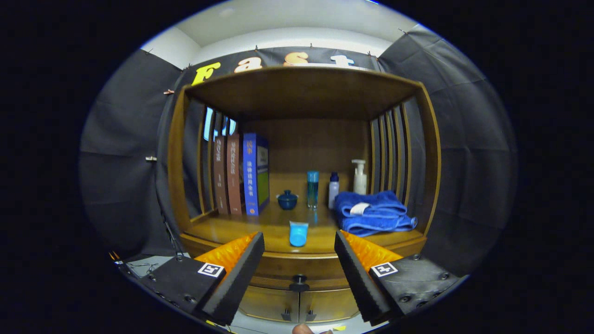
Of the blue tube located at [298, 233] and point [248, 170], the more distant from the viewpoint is point [248, 170].
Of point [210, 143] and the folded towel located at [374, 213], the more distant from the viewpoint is point [210, 143].
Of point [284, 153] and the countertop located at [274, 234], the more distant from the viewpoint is point [284, 153].
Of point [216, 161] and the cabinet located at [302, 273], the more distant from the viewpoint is point [216, 161].
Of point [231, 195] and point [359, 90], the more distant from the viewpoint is point [231, 195].
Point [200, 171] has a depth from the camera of thirteen inches.
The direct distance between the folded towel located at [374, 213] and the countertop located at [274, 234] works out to nine inches.
